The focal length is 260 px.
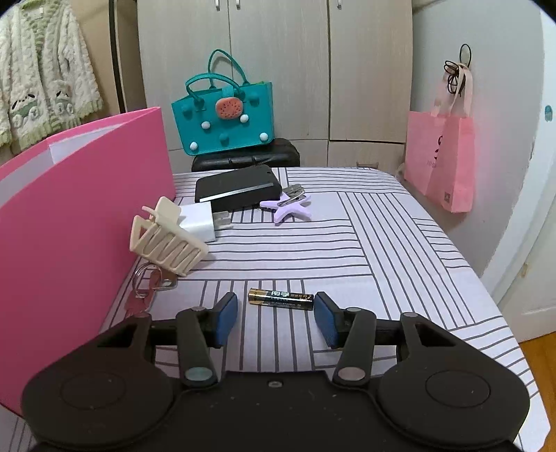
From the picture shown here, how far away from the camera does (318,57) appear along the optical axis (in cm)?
75.2

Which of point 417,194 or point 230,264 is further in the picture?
point 417,194

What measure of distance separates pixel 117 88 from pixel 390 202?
81.9cm

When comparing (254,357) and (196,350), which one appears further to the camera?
(254,357)

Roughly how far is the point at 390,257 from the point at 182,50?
0.974 meters

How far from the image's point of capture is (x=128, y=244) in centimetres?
19.2

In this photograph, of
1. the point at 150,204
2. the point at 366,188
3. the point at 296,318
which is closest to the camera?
the point at 296,318

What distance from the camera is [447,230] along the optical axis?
70.8cm

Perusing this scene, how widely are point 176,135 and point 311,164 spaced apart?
0.559 meters

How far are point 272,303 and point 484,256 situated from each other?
65.5cm

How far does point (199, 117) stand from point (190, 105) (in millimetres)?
50

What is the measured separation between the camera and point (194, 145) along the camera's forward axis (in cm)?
77.4

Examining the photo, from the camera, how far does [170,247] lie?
167 millimetres

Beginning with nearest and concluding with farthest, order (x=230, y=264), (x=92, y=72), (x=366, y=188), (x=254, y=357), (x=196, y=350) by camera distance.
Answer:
1. (x=196, y=350)
2. (x=254, y=357)
3. (x=230, y=264)
4. (x=366, y=188)
5. (x=92, y=72)

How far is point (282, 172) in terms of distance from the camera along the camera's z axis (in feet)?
1.131

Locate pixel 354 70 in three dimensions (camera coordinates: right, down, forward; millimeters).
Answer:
(304, -642, 776)

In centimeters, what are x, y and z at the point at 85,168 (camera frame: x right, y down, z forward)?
(-12.0, -4.8, 12.9)

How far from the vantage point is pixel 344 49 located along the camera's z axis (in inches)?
28.56

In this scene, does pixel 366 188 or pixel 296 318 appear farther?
pixel 366 188

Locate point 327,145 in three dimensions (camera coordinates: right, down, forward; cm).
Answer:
(21.5, -38.7, 97.1)

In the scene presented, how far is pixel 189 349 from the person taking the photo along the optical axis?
68 mm

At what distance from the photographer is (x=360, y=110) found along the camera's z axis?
877 millimetres

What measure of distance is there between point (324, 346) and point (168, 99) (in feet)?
3.305
